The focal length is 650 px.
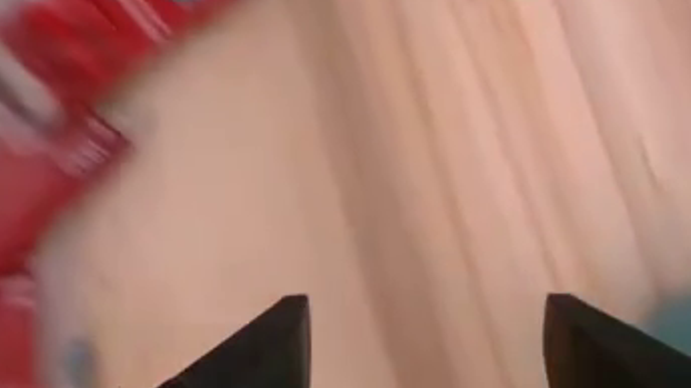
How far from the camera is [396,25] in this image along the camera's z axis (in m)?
0.309

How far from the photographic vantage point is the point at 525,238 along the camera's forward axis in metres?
0.307

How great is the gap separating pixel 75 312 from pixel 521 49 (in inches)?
9.28

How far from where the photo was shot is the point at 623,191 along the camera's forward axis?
1.073 feet

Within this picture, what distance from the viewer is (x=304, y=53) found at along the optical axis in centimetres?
29.3

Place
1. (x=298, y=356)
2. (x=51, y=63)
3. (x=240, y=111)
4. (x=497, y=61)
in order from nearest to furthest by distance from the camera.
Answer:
(x=298, y=356), (x=51, y=63), (x=240, y=111), (x=497, y=61)

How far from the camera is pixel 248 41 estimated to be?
0.287 m

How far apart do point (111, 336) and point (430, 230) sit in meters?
0.140

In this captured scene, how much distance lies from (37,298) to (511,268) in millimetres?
199

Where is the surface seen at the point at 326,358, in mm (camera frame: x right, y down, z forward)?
(-8, 69, 271)

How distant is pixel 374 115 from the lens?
11.70 inches

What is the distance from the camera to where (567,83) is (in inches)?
12.96

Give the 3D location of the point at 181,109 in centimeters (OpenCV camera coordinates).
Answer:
(-6.7, -3.5, 27.4)

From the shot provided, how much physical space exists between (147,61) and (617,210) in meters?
0.234

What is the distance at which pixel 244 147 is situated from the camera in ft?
0.914

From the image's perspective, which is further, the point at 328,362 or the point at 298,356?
the point at 328,362

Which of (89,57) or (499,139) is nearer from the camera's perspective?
(89,57)

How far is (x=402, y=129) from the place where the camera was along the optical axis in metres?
0.300

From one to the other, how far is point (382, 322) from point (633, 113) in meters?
0.177

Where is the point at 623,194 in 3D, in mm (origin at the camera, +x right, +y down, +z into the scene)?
(143, 0, 327)

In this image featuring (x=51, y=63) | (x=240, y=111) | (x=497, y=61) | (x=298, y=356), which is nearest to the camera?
(x=298, y=356)

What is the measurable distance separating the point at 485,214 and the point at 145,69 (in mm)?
162
